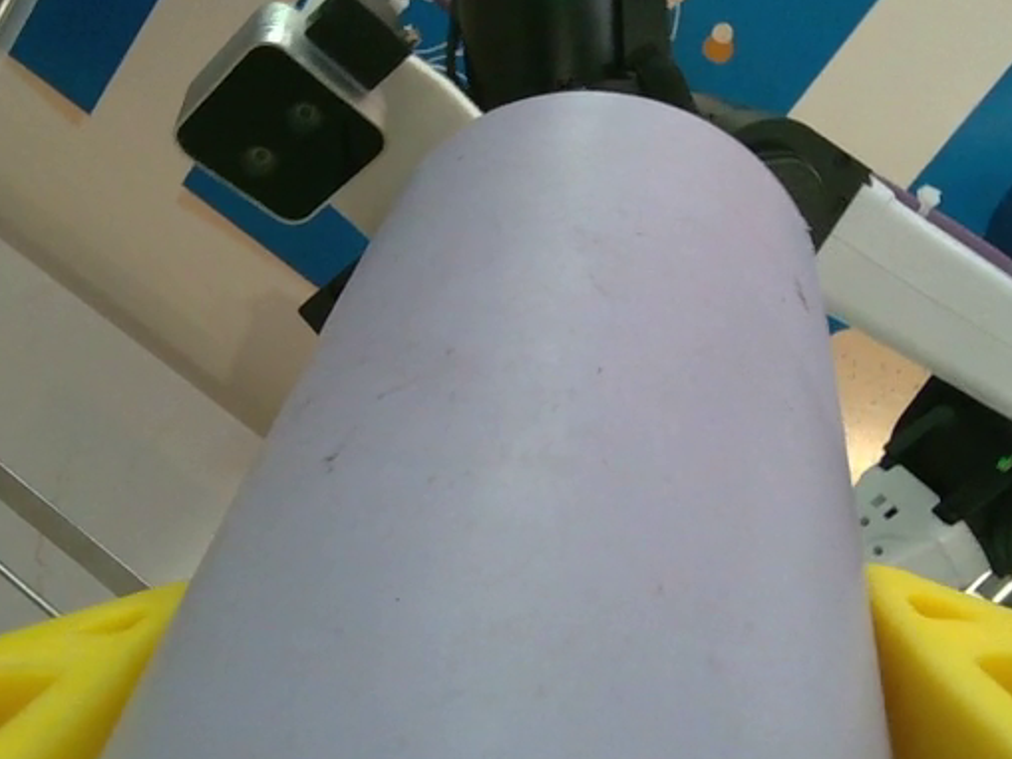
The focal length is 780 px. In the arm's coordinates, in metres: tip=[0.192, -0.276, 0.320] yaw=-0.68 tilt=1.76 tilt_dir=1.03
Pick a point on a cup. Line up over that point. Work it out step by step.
Cup: at (563, 448)
Where the gripper would land: (517, 617)
Offset right in the image: about -0.013 m, after correcting for the viewing angle (in raw pixels, the point is right of the landing spot)
Offset up in the image: about -0.018 m, after correcting for the viewing angle (in raw pixels, the point is above the landing spot)
Image right, in the arm's axes = (cos(yaw), sin(yaw)) = (cos(-0.68), sin(-0.68)) = (0.778, -0.629)
Image up, in the arm's axes = (-sin(yaw), cos(yaw)) = (0.629, 0.778)
Move = offset right * image right + offset up * image up = -0.013 * (0.778, -0.629) + (-0.018) * (0.629, 0.778) = (-0.021, -0.006) m
Goal = tip + move = (0.192, -0.276) + (-0.021, -0.006) = (0.171, -0.282) m
Distance to move = sqrt((-0.021)^2 + (-0.006)^2) = 0.022 m
Lined up before the move (within 0.02 m)? 0.022 >= 0.02, so no
